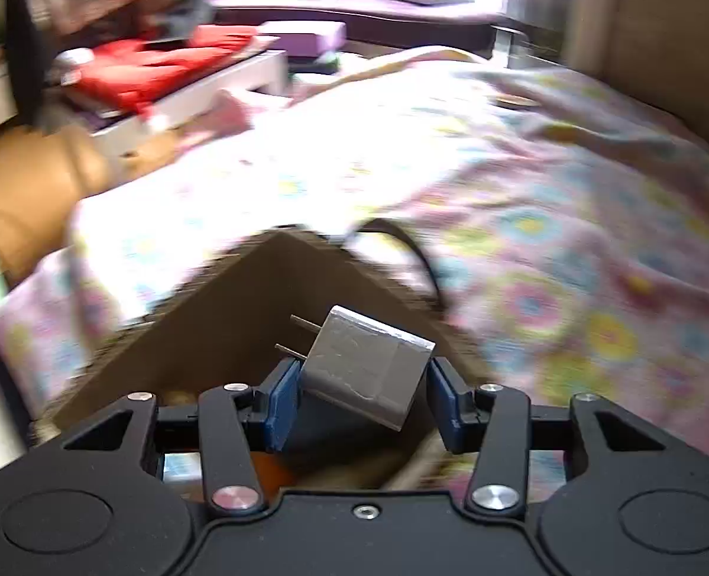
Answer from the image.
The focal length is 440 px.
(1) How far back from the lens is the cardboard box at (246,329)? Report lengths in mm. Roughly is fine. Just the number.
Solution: 295
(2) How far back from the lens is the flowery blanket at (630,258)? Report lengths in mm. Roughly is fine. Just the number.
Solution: 370
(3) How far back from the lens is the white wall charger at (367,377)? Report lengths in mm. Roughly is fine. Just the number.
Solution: 129
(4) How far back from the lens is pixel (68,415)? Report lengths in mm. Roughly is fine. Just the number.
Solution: 221
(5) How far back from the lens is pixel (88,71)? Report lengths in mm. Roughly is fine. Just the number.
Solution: 686
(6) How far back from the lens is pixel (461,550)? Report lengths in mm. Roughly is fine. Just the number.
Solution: 51
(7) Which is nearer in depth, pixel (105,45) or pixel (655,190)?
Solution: pixel (655,190)
